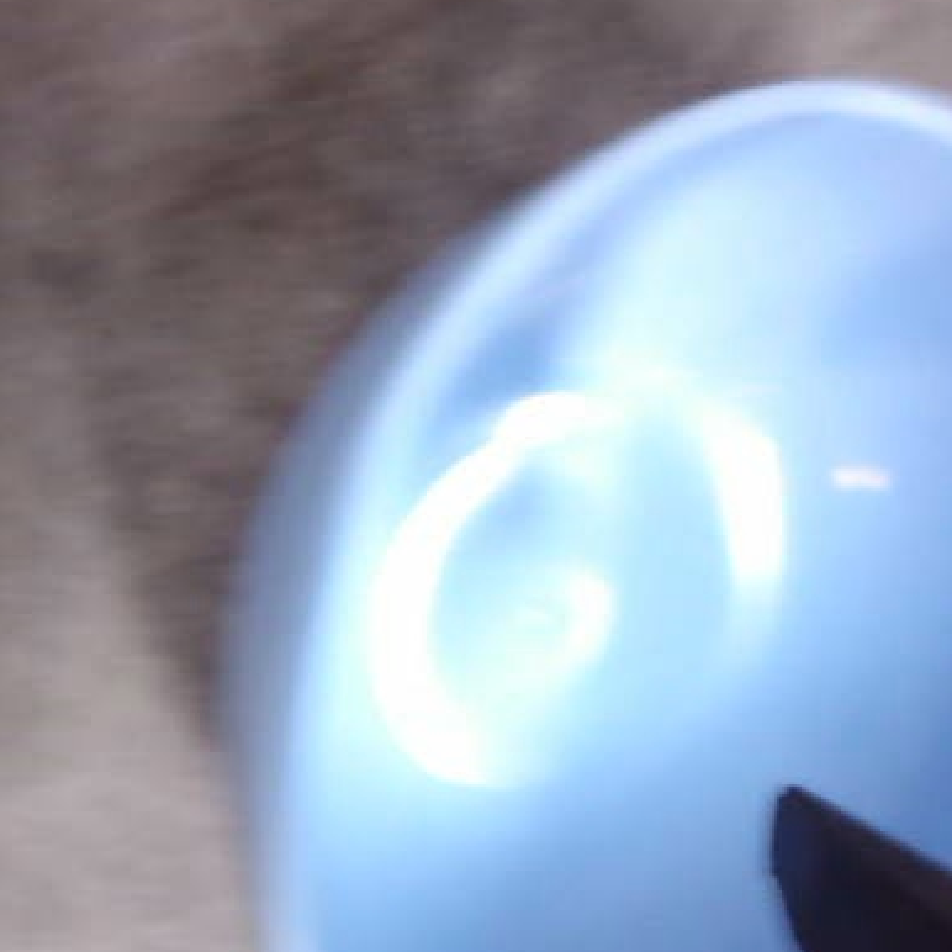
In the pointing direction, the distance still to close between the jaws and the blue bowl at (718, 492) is 0.06 m.
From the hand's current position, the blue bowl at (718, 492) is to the right.
